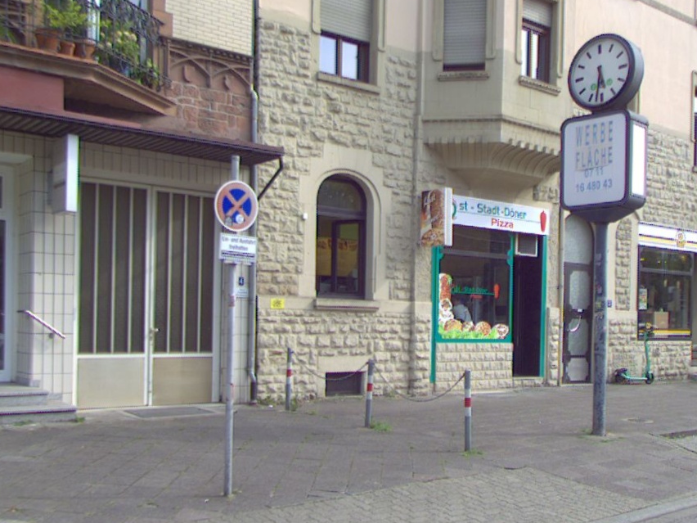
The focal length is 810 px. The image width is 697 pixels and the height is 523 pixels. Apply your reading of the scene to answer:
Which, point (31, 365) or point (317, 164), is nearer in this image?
point (31, 365)

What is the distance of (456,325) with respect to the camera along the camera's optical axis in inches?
585

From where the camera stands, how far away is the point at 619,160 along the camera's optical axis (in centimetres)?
1062

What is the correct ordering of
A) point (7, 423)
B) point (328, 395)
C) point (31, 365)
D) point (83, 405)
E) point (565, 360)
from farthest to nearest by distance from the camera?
point (565, 360) > point (328, 395) > point (83, 405) > point (31, 365) > point (7, 423)

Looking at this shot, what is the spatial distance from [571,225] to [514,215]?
2.37 meters

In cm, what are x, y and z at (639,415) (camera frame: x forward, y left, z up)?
(1217, -439, -224)

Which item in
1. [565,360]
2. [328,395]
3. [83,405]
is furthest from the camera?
[565,360]

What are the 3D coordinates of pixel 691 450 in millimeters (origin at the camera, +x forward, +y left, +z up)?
(10028, -4272, -2264)

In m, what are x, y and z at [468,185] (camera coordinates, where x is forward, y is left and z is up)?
(15.17, -2.20, 1.34)

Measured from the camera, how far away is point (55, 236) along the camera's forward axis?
1053 cm

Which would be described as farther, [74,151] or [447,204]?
[447,204]

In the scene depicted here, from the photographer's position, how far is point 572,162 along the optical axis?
11.1 metres

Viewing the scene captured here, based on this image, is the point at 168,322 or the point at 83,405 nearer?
the point at 83,405

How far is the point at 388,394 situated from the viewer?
44.8ft

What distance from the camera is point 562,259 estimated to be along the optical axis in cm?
1680

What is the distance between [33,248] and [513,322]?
917 cm

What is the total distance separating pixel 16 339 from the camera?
1079cm

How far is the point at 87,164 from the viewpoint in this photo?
10.9 metres

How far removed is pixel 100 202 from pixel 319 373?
425cm

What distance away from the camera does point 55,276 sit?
1053 centimetres

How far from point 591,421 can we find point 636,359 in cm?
768

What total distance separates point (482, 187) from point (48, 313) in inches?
328

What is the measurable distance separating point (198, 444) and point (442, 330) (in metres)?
7.00
